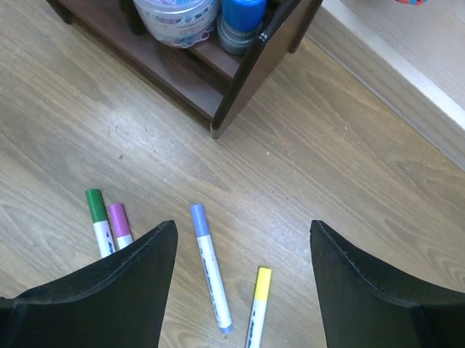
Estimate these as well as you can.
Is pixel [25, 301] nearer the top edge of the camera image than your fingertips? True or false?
False
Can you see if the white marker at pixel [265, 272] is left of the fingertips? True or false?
False
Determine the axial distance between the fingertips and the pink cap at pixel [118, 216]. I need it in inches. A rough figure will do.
4 in
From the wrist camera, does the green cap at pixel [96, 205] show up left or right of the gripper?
Left
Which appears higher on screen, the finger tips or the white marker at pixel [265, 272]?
The finger tips
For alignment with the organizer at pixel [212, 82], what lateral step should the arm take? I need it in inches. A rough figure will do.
Left: 1 in
